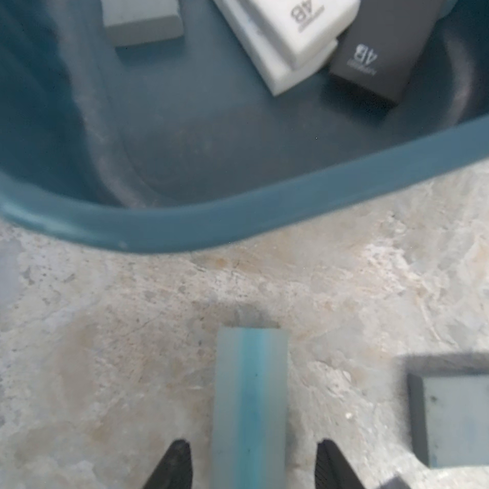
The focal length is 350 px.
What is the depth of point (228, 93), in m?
0.118
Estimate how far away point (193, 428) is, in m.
0.108
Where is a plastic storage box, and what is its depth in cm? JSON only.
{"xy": [140, 148], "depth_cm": 11.4}
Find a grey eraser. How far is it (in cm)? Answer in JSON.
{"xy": [483, 418], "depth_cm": 10.3}
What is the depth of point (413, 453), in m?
0.110
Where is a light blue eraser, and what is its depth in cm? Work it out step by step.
Pixel: (250, 366)
Edges: (213, 416), (286, 418)
Size in pixels = sqrt((286 - 213)^2 + (418 - 416)^2) = 73 px
True size ≈ 2.1 cm
Distance = focal length * true size / size in pixels = 350 * 2.1 / 73 = 10.1 cm
